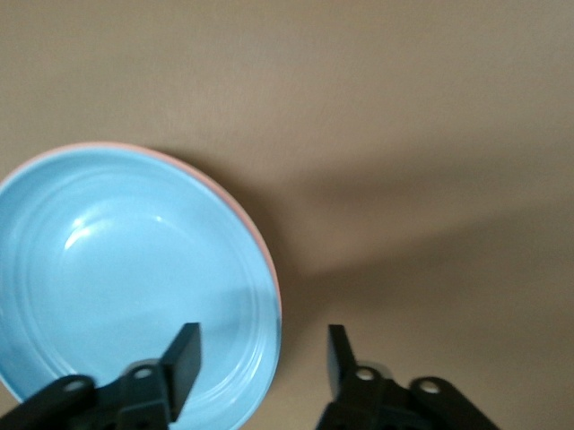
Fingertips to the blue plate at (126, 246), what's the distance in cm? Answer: The distance from the fingertips to the blue plate is 12.3 cm.
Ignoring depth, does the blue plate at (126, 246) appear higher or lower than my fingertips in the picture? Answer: In the picture, the blue plate at (126, 246) appears higher than the fingertips.
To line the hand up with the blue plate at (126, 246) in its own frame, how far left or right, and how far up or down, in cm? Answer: The alignment correction needed for the blue plate at (126, 246) in gripper coordinates is 9.6 cm left and 3.2 cm up.
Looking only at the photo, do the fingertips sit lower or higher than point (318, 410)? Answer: The fingertips are higher in the photo.
